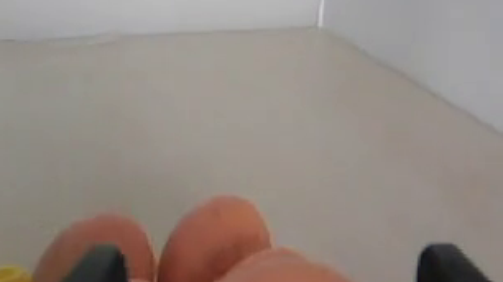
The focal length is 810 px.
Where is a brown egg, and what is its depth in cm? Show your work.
Location: (226, 230)
Endpoints: (158, 276), (258, 210)
Size in the image = √((258 − 158)² + (276 − 210)²) = 120 px
Physical size ≈ 4.6 cm
Distance = focal length × physical size / size in the image = 810 × 4.6 / 120 = 31.0 cm
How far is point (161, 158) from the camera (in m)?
0.525
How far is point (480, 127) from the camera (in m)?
0.610
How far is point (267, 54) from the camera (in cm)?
74.7
